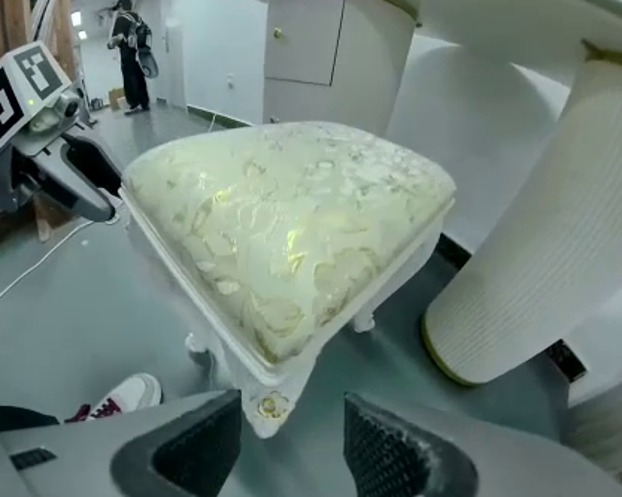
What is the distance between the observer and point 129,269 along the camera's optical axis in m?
0.581

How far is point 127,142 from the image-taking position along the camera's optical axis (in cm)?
144.8

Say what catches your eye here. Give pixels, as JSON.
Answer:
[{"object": "person", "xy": [137, 48]}]

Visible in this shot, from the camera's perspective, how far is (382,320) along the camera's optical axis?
0.602m

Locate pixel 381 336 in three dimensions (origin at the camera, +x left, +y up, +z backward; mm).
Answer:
(-191, -233, -562)

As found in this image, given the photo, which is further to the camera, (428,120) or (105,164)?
(428,120)

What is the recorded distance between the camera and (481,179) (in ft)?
2.321

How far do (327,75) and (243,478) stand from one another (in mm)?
871

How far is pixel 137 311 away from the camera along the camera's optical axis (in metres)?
0.487

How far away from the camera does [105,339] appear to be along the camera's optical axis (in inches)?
16.08

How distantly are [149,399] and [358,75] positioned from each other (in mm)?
840

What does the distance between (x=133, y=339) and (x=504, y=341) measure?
2.802 ft

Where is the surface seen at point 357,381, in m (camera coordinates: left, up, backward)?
(-0.110, -0.304, -0.462)

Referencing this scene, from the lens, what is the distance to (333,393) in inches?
17.10

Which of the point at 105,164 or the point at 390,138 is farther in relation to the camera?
the point at 390,138

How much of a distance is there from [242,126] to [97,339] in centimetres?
168.1

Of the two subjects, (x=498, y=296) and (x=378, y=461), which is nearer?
(x=378, y=461)

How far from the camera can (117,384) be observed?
1.120ft
